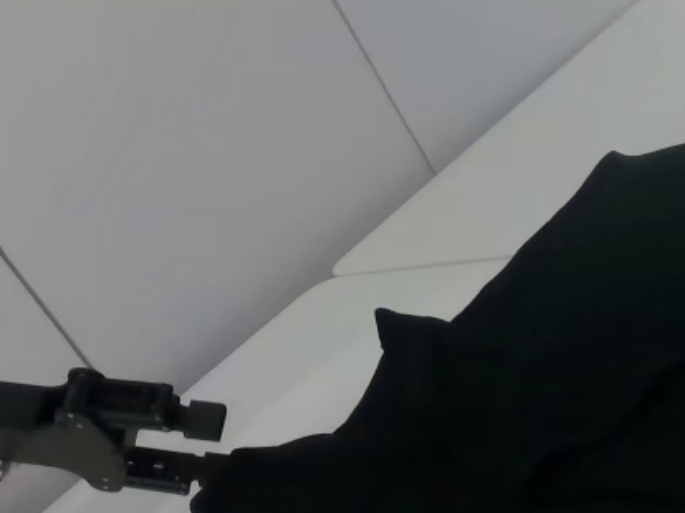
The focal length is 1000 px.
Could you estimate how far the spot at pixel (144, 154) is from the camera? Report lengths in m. The camera is separated from the spot at pixel (144, 154) by 0.885 metres.
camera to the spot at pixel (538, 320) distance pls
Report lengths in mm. In camera coordinates, the spot at pixel (538, 320) has a depth of 566 millimetres.
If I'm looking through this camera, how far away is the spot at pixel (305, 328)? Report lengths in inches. Measured from the camera, the spot at pixel (305, 328) is 31.9 inches away.
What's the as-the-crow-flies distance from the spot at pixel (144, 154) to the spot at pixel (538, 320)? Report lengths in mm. The distance from the spot at pixel (144, 154) to the spot at pixel (538, 320) is 445 millimetres.
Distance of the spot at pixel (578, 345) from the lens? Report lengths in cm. The spot at pixel (578, 345) is at a depth of 51.5 centimetres.
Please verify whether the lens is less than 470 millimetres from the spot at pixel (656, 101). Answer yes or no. No.
